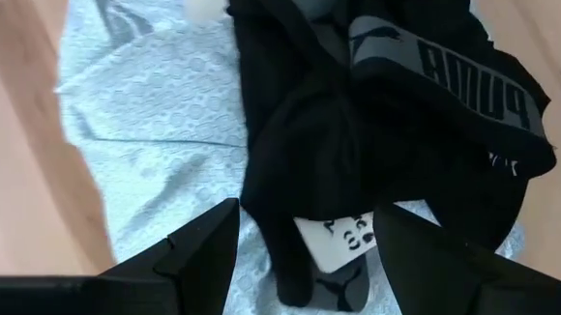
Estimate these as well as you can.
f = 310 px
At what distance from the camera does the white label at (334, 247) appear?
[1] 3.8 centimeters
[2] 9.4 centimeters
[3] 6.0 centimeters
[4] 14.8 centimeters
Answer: 4
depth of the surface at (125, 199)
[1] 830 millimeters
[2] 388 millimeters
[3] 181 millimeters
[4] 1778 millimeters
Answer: 3
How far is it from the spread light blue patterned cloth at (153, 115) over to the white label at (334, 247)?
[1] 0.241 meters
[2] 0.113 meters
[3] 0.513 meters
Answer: 2
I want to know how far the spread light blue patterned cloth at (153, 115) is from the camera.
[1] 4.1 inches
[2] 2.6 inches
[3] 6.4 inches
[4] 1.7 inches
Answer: 3
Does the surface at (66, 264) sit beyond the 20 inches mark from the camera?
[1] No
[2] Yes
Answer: 1
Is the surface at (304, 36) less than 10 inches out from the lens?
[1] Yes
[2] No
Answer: 1
